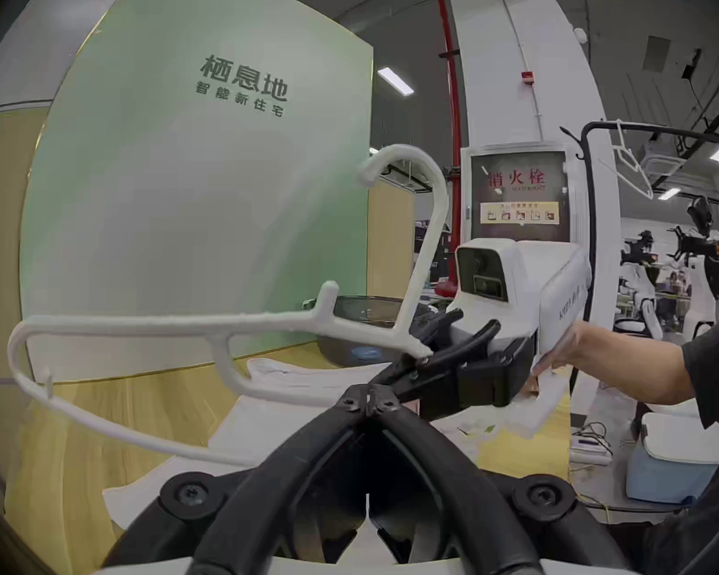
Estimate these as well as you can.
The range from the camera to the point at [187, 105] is 0.466 m.
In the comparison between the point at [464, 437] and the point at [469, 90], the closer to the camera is the point at [464, 437].
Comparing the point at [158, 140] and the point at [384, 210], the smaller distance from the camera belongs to the point at [158, 140].
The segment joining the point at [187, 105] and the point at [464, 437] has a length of 0.970 m.
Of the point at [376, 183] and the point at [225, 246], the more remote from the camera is the point at [376, 183].
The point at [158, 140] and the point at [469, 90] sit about 2.001 m from each other.
